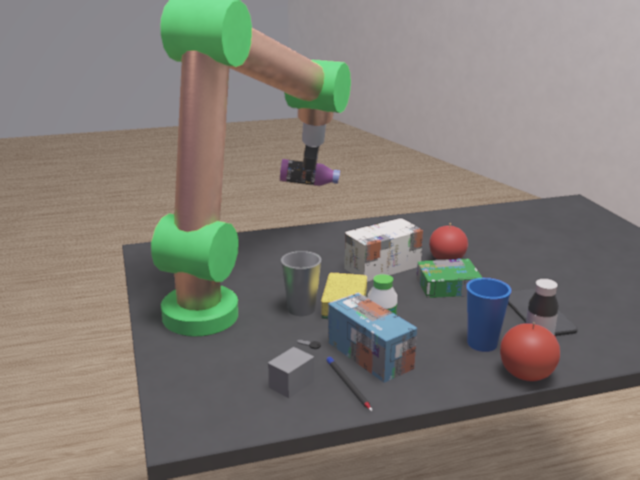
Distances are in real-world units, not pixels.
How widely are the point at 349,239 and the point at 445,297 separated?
208 mm

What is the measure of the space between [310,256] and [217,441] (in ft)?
1.304

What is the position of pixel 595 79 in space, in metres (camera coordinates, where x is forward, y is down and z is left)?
(3.620, -0.811, -1.392)

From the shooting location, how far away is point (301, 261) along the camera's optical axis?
1.232 meters

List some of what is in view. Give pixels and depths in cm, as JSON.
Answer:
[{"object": "box", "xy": [372, 336], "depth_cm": 103.5}]

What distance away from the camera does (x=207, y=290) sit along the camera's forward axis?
115.2 cm

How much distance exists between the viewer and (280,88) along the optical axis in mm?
1282

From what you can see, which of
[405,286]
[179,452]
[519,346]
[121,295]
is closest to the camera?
[179,452]

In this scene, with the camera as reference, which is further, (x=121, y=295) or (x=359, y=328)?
(x=121, y=295)

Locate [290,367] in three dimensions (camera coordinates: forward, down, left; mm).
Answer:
(1002, 178, 41)

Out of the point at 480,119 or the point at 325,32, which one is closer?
the point at 480,119

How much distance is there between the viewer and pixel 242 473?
6.685 feet

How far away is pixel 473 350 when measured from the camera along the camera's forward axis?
44.15 inches

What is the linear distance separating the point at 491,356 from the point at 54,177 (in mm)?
3809

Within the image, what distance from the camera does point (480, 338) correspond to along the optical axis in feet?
3.632

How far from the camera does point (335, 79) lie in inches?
52.94

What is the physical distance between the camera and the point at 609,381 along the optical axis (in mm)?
1061

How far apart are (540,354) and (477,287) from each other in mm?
161
